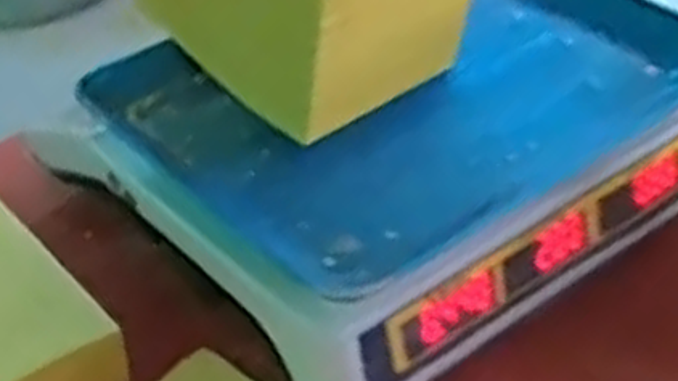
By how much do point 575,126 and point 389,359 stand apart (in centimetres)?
18.3

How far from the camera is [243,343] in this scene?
0.625m

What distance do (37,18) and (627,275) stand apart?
1864mm

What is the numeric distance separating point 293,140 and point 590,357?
20.1 cm

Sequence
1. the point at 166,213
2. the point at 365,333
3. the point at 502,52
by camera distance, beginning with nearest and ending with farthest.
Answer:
the point at 365,333 < the point at 166,213 < the point at 502,52

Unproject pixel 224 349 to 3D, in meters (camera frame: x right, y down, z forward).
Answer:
(-0.065, 0.090, 0.627)

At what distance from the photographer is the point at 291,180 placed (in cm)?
58.1

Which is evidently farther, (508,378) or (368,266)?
(508,378)

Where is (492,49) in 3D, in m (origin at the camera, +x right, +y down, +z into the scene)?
(0.089, -0.083, 0.669)

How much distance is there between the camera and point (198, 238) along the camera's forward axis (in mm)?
573

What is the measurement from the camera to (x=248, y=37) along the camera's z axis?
23.87 inches

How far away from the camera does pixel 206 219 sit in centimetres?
55.8

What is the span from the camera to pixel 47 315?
567 mm

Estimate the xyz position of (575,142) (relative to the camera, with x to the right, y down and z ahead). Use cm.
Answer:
(13.1, -2.7, 63.5)

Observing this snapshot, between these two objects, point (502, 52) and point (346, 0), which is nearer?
point (346, 0)

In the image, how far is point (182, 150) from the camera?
59.3 cm

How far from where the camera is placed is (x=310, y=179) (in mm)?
583

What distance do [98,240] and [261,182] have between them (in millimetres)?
160

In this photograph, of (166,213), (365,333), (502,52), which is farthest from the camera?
(502,52)

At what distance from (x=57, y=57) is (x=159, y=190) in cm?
182.4

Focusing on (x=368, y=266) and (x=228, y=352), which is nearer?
(x=368, y=266)

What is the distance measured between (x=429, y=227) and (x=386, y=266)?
0.135ft

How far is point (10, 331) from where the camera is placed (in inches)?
22.02
